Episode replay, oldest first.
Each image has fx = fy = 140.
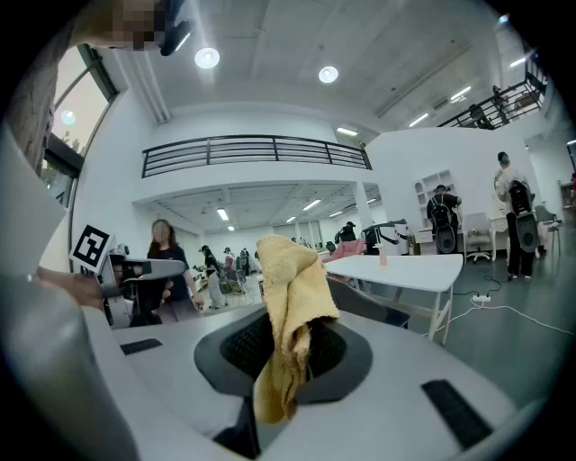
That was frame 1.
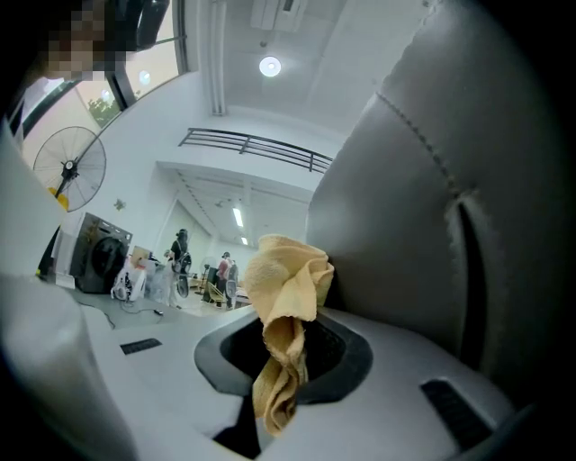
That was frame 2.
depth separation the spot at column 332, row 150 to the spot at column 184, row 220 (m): 0.52
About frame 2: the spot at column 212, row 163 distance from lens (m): 2.11
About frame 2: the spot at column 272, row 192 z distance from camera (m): 2.98
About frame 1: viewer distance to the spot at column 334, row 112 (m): 3.64
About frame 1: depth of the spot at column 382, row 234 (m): 2.57
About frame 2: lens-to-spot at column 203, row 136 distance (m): 2.51
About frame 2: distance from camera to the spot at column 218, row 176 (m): 2.68
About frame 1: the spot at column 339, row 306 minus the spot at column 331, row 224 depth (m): -6.16
